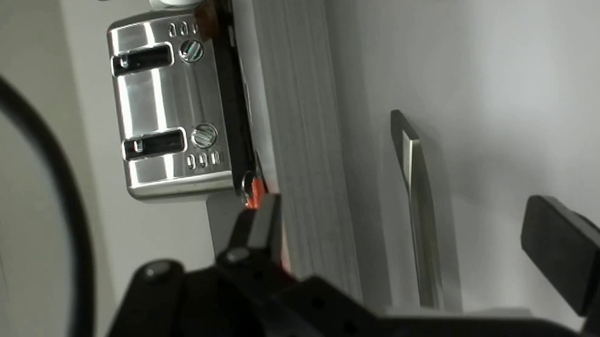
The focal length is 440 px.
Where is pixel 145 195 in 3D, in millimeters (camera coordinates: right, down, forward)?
(-203, 35, 595)

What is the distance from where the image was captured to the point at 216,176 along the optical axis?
58.8cm

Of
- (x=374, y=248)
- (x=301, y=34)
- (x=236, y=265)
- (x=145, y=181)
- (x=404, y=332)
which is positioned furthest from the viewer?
(x=145, y=181)

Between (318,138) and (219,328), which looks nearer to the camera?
(219,328)

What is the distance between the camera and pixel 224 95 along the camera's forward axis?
59.9 centimetres

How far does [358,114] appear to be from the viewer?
26.9 cm

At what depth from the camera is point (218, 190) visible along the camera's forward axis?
0.599m

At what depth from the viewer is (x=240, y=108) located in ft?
1.979

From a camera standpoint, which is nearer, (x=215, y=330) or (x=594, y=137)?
(x=215, y=330)

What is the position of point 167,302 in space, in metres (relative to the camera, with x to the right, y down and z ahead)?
(-0.029, 0.029, 0.100)

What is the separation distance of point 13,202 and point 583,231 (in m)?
0.914

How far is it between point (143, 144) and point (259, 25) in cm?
41.7

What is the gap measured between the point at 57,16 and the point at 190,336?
86.6cm

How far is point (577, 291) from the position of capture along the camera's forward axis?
12.8cm

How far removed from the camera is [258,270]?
112 millimetres

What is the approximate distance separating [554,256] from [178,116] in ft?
1.739

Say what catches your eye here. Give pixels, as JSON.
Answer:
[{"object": "topmost drawer", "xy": [498, 61]}]

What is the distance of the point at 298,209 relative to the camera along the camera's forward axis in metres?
0.239
